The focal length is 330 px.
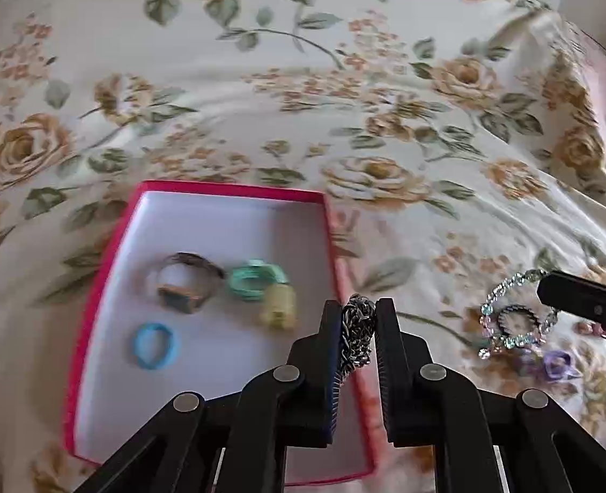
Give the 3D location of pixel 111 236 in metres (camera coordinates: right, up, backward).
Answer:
(-0.211, 0.008, -0.320)

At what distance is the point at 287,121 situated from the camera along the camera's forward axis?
0.50 meters

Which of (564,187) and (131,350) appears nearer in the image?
(131,350)

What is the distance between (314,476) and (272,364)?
0.312 feet

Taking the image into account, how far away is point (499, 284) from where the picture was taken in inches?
12.74

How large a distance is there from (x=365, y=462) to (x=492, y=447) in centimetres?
19.0

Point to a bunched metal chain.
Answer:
(357, 333)

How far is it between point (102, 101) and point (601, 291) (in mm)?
602

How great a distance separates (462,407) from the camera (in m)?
0.06

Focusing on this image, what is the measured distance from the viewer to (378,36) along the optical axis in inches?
20.86

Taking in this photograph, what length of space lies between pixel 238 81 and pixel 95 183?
282mm

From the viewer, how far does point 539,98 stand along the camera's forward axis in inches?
22.85

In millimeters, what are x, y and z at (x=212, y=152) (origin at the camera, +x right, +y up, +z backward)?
(-129, 126, -437)

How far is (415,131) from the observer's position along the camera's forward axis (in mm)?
533

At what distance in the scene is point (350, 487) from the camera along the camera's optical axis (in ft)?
0.62

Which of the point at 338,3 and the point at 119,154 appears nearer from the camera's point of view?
the point at 119,154

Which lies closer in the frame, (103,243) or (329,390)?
(329,390)

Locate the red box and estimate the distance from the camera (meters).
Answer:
(101, 288), 0.254 meters

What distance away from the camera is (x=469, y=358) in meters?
0.26
